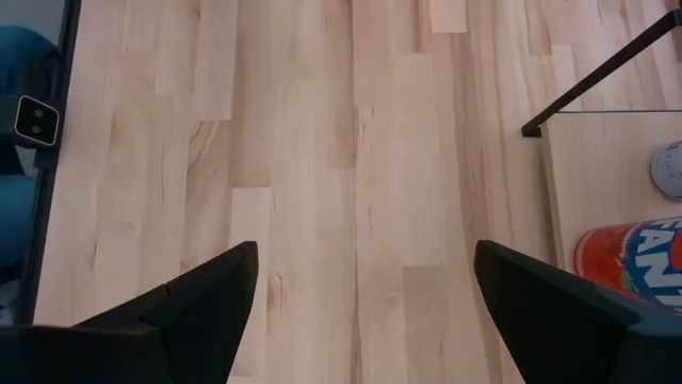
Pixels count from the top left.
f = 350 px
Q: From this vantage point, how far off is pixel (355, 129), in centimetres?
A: Around 38.3 centimetres.
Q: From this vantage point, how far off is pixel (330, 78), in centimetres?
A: Around 39.6 centimetres.
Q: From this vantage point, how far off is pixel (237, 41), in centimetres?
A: Around 40.8 centimetres.
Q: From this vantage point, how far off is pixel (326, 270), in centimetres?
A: Around 35.4 centimetres.
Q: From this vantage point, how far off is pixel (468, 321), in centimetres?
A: Around 34.2 centimetres.
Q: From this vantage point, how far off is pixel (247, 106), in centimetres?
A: Around 39.1 centimetres.
